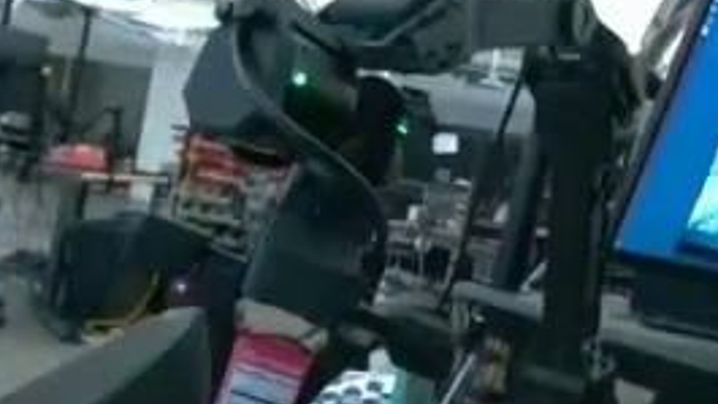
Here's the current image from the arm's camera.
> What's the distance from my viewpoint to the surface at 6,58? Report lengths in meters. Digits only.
3.857
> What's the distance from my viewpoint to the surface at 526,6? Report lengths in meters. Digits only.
0.640
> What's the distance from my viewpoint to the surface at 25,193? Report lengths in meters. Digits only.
4.169
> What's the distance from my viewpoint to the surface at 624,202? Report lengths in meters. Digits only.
1.059
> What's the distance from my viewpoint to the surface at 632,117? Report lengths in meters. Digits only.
0.739
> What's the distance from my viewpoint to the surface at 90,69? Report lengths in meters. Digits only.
4.360
